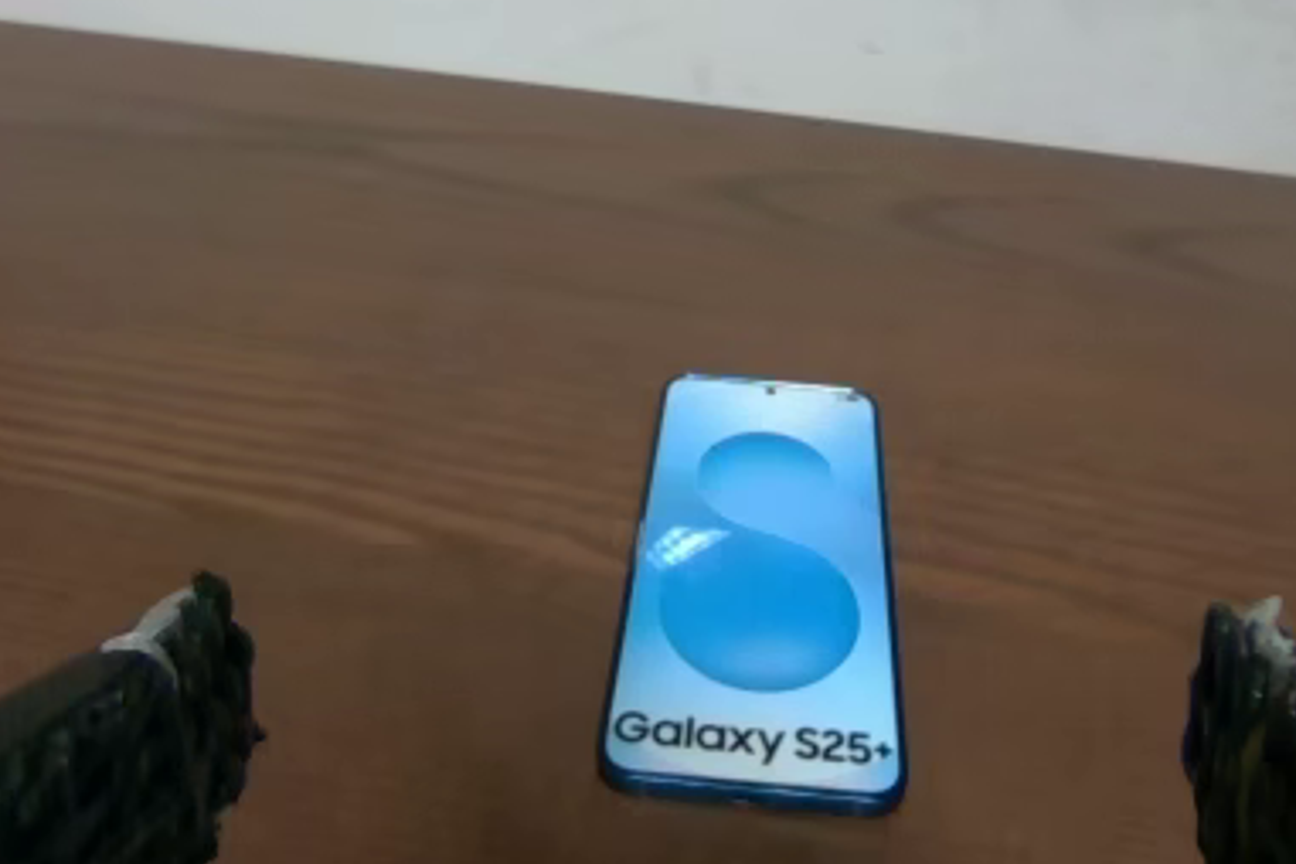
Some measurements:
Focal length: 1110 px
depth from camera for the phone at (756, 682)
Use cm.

28.3 cm.

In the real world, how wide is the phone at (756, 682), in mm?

75 mm.

